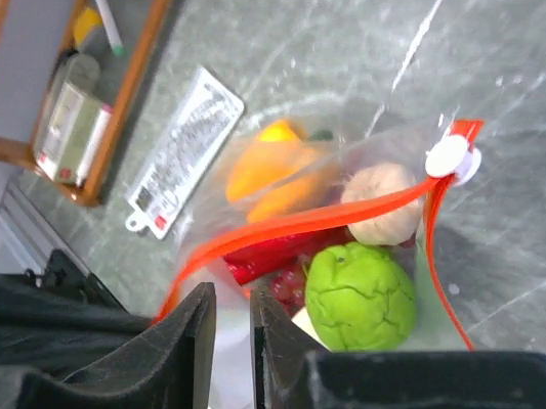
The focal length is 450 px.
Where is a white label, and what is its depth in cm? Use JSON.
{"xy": [204, 121], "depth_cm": 46.1}
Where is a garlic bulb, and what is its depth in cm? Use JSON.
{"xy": [384, 178], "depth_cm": 25.0}
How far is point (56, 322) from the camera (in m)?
0.133
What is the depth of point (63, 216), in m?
0.621
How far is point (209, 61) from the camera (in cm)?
46.7
